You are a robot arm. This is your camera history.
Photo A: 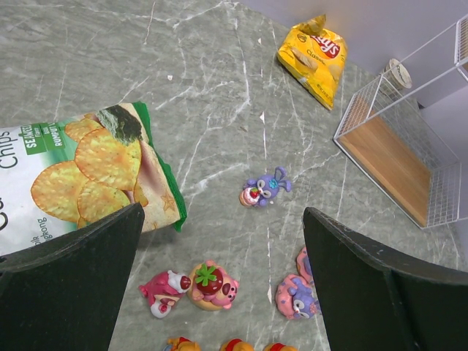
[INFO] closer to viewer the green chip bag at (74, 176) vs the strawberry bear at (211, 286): The green chip bag.
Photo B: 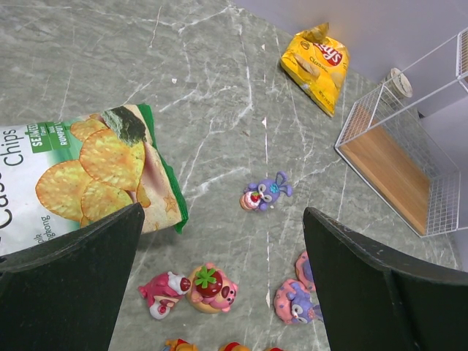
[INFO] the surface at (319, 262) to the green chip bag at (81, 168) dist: 22.6 cm.
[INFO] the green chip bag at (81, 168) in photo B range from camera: 25.8 cm.
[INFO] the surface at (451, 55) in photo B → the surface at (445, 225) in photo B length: 43.9 cm.
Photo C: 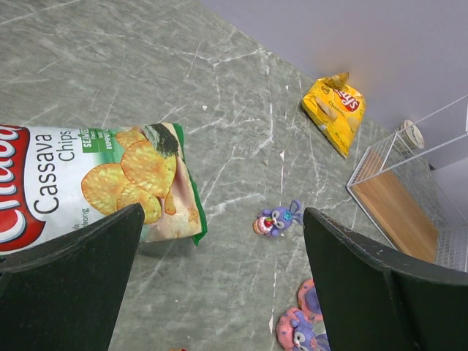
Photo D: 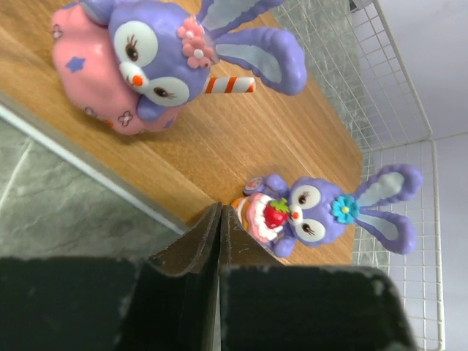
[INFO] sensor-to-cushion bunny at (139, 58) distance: 8.5 cm.
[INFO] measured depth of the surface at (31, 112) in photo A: 33.7 cm.
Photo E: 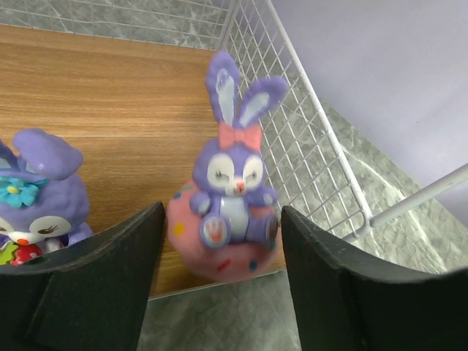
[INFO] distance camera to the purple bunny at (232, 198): 13.2 cm.
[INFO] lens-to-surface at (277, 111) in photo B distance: 55.9 cm.
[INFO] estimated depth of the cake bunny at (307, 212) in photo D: 13.9 cm.
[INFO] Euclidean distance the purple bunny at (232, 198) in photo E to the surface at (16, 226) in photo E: 8.2 cm.
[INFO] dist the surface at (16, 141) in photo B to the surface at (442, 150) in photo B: 100.6 cm.
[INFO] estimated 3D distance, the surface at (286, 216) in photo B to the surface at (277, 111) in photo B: 21.0 cm.
